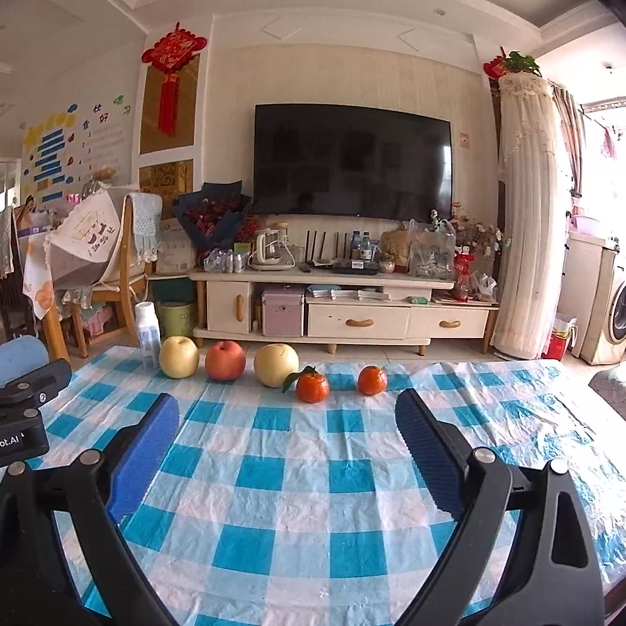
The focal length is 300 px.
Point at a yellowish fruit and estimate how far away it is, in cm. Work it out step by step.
Position in the image: (276, 361)
Opposite edges: (258, 379), (291, 347)
Apparent size = sqrt((291 - 258)**2 + (379 - 347)**2) = 46 px
Real size ~ 8.1 cm
Depth = focal length * real size / apparent size = 300 * 8.1 / 46 = 52.8 cm
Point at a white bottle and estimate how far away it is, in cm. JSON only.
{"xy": [147, 327], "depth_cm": 53.5}
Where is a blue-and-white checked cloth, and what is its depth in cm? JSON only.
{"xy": [281, 509], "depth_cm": 27.4}
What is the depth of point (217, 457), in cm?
35.0
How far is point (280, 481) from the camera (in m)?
0.316
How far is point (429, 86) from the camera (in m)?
1.331
